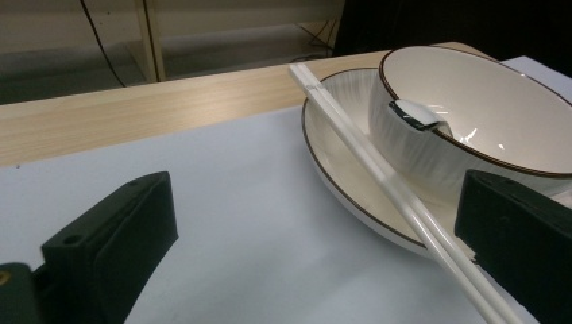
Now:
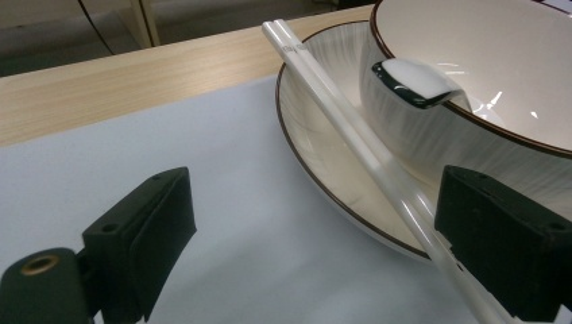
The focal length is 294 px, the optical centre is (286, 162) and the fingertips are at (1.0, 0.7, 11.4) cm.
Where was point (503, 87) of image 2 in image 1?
[478, 124]
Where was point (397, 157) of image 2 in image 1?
[399, 173]
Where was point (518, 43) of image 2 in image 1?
[487, 92]
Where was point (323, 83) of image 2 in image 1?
[338, 114]
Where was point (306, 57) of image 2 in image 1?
[325, 94]
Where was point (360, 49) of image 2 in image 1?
[369, 90]
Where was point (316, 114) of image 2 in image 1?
[331, 139]
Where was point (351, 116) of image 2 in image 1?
[362, 141]
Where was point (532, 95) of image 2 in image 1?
[499, 132]
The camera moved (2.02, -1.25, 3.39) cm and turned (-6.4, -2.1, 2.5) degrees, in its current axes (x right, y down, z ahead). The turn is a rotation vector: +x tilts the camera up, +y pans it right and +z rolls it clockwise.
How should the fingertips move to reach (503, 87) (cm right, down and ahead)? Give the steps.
Same point in image 1: (478, 124)
Lens distortion: small
Without the rotation = (478, 124) rotated by (6.4, 2.1, -2.5) degrees = (496, 79)
Shift in y = 79 - 87 = -8 px, too small to triangulate
Estimated depth ≈ 15.2 cm
Right of the camera ≈ 11.4 cm
Down from the camera ≈ -3.9 cm
Offset = (right, down, depth) - fingertips = (11.4, -3.9, 15.2) - (1.0, 0.7, 11.4) = (10.4, -4.6, 3.8) cm
Is that point where the fingertips would close? no
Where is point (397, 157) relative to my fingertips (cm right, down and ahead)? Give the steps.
Same point in image 1: (399, 173)
Lens distortion: small
Without the rotation = (399, 173) rotated by (6.4, 2.1, -2.5) degrees = (412, 135)
Shift in y = 135 - 157 = -22 px
Pixels from centre = 135 - 162 = -27 px
Depth = (focal length * move down - pixels from centre * move ahead) / shift = (294 * (-1.25) - (-27) * 3.39) / (-22) = (-367.5 - (-91.53)) / (-22) = -275.97 / (-22) = 12.5 cm
Right of the camera = (x - centre x) * depth / focal length = (397 - 286) * 12.5 / 294 = 4.7 cm
Down from the camera = (y - centre y) * depth / focal length = (157 - 162) * 12.5 / 294 = -0.2 cm
Offset = (right, down, depth) - fingertips = (4.7, -0.2, 12.5) - (1.0, 0.7, 11.4) = (3.7, -0.9, 1.1) cm
Is that point where the fingertips would close? maybe
